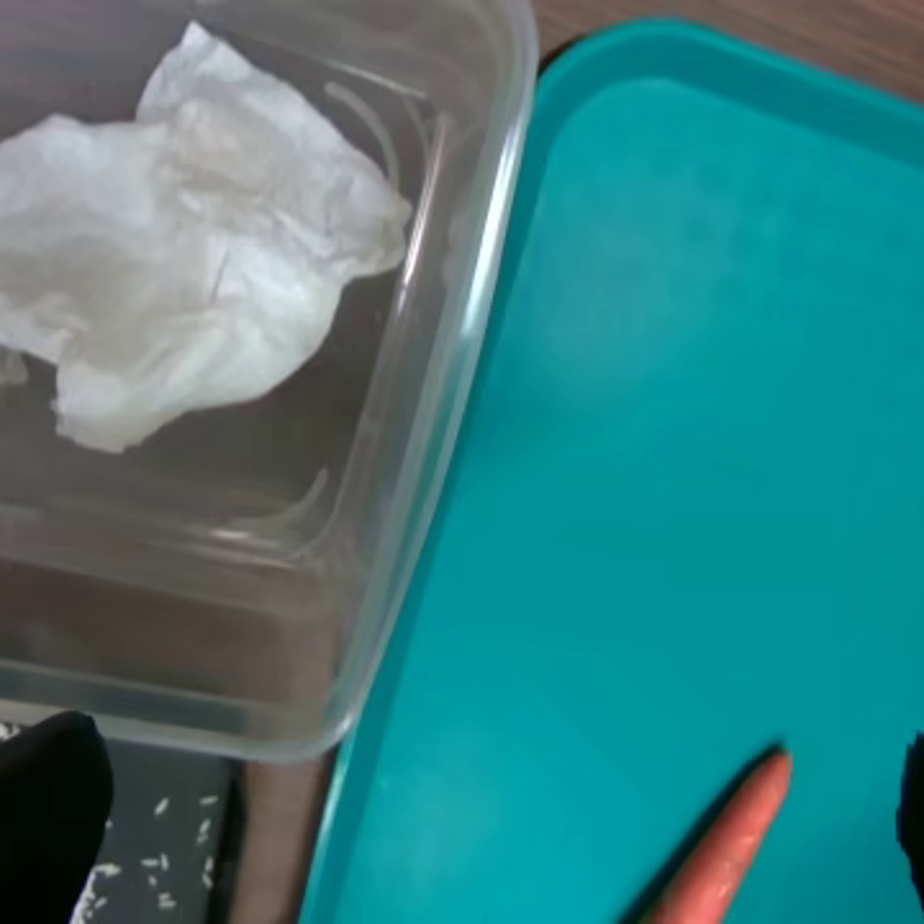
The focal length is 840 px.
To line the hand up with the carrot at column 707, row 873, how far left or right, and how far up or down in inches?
Move 3.1 in to the right and 8.6 in down.
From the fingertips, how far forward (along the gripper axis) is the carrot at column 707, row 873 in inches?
Close to 6.0 in.
